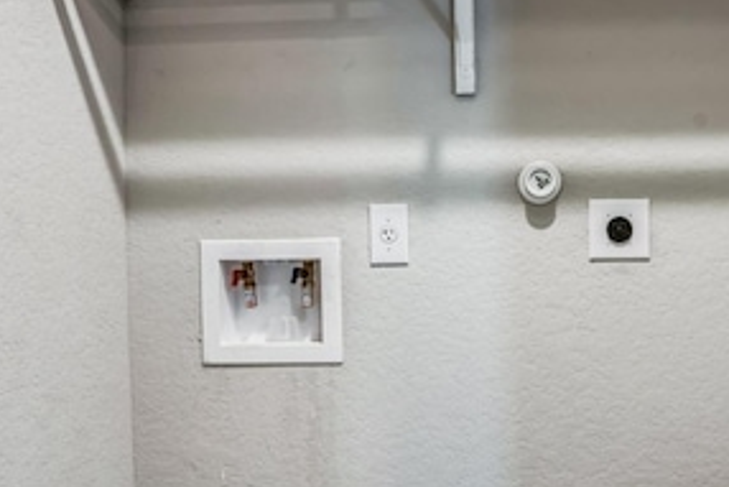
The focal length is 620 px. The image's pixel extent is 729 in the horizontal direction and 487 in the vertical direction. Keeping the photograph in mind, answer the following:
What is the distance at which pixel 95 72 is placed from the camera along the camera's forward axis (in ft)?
4.47

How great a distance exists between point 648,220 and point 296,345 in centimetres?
78

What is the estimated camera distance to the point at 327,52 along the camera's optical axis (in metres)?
1.35

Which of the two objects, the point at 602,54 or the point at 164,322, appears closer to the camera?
the point at 602,54

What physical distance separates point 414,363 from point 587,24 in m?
0.79

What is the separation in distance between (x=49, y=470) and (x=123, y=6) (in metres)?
0.91

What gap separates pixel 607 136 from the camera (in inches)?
47.5

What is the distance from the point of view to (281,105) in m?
1.38

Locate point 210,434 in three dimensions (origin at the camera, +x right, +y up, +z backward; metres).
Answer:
(-0.30, -0.40, -1.42)

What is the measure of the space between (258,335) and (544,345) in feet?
2.00

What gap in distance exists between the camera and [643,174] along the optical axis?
119cm

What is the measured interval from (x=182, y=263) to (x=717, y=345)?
3.70ft

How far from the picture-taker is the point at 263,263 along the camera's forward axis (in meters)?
1.42

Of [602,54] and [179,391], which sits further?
[179,391]

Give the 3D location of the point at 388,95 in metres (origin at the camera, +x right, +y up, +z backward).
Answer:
(0.07, 0.31, -1.32)

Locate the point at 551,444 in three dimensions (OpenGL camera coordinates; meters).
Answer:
(0.40, -0.42, -1.24)

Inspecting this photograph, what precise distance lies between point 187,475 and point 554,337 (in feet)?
2.70

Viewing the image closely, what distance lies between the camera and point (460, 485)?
1292mm

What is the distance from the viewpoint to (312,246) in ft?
4.43

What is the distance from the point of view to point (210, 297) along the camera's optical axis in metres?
1.40
